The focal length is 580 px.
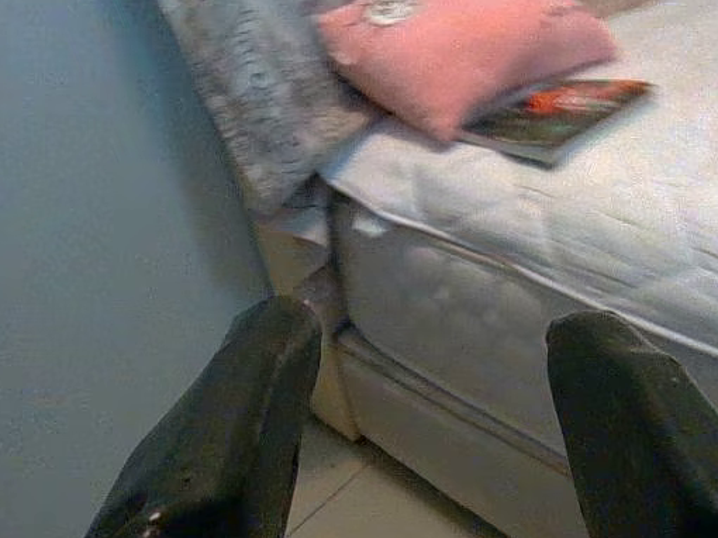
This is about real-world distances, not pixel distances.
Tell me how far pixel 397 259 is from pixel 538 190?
195mm

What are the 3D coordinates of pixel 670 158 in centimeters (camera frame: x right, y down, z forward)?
(30.1, -10.6, 53.5)

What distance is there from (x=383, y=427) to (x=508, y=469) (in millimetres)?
249

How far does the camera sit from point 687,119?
604mm

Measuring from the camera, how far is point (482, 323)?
0.620 m

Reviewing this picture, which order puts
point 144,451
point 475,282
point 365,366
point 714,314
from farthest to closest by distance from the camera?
point 365,366 > point 475,282 > point 714,314 > point 144,451

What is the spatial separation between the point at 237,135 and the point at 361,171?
0.153m

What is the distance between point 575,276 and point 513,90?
1.031 ft

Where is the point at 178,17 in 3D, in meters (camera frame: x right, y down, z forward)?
(-0.208, -0.290, 0.672)

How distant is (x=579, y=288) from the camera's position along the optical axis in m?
0.510

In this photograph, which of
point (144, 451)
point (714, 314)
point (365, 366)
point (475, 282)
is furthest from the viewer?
point (365, 366)

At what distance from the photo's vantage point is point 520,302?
56.7cm

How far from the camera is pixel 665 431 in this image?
6.2 centimetres

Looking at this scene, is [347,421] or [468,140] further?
[347,421]

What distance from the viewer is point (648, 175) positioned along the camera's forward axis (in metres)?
0.519

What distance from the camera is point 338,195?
29.02 inches

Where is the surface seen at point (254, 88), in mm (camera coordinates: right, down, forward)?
(-120, -207, 665)

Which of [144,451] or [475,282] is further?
[475,282]

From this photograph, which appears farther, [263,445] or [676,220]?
[676,220]

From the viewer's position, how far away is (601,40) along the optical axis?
2.645 feet

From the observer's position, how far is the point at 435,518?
0.881m

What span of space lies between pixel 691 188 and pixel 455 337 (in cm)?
29.7

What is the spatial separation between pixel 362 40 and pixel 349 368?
475mm
